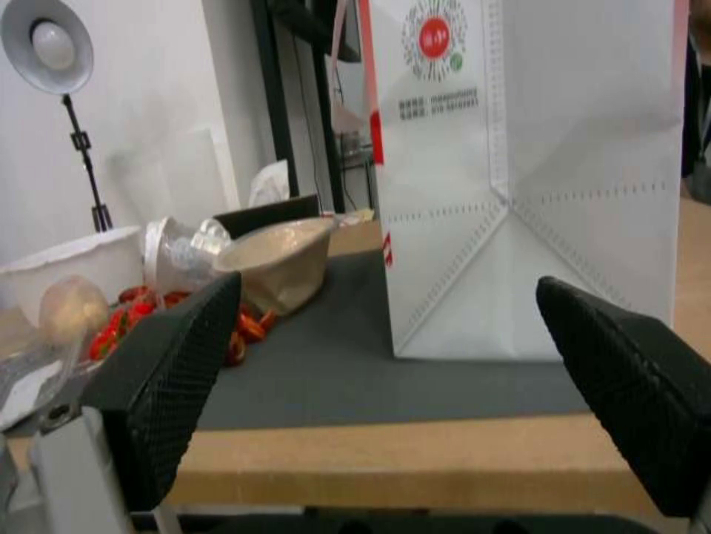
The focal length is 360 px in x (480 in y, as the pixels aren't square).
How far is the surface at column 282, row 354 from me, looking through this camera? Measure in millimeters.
356 millimeters
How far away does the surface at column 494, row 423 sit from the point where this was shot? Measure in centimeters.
21 centimeters
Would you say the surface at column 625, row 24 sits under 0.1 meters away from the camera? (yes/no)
no
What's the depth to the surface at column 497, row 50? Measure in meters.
0.23 meters
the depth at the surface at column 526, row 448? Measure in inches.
8 inches
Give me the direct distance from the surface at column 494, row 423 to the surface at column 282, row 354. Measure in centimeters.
21 centimeters
